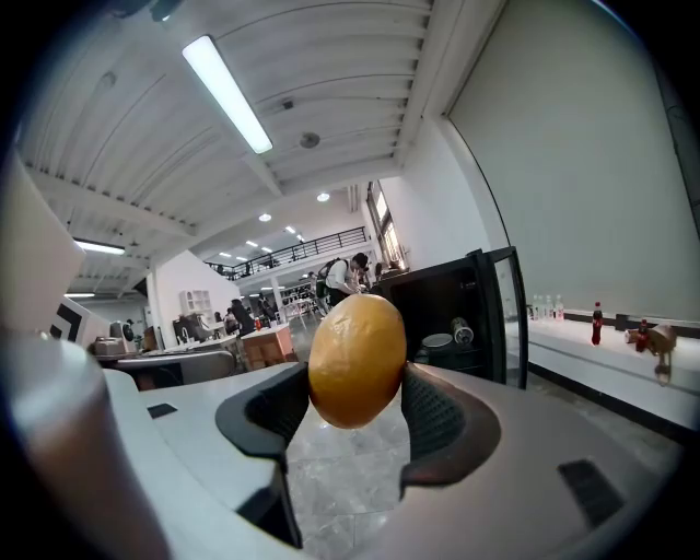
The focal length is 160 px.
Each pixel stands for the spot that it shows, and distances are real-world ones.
(1) how far apart the spot at pixel (394,312) and the spot at pixel (450,246)
Solution: 224.9 centimetres.
(2) How far would I have to move to get from the spot at pixel (478,280) to the spot at pixel (259,335) in a straight line?
Solution: 247.4 centimetres.
(3) Compute the depth of the spot at pixel (335,399) in camera coordinates.
Solution: 7.8 centimetres.
(4) Camera distance of the spot at pixel (266,206)?
Solution: 249.4 centimetres.
